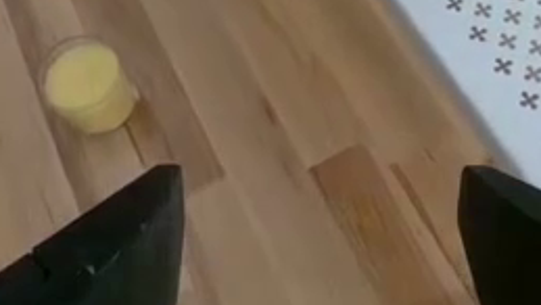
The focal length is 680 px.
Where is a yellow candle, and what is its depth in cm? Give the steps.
Position in the image: (86, 86)
Opposite edges: (63, 43), (109, 130)
Apparent span = √((109 - 63)² + (130 - 43)²) = 98 px
Physical span ≈ 6.0 cm
Depth = focal length × physical span / apparent span = 680 × 6.0 / 98 = 41.6 cm
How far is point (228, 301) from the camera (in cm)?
37.5
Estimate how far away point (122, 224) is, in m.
0.081
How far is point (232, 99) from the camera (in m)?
0.430
